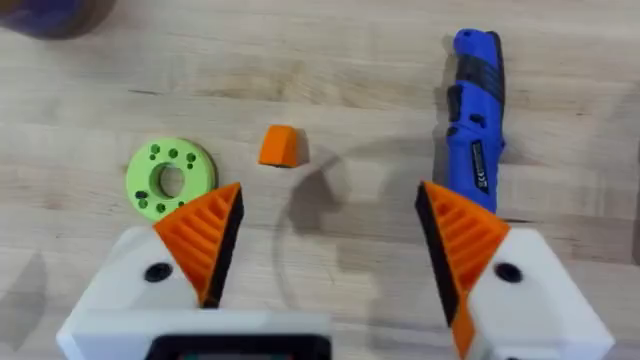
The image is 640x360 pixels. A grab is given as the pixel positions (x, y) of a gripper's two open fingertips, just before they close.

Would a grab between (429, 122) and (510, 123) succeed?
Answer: Yes

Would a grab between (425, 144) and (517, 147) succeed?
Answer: Yes

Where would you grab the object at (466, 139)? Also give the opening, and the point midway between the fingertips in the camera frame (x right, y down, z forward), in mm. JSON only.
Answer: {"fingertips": [[434, 118], [507, 119]], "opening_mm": 72, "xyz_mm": [147, -56, 368]}

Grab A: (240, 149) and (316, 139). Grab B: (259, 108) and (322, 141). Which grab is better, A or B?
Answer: A

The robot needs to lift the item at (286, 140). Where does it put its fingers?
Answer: [[255, 144], [302, 144]]

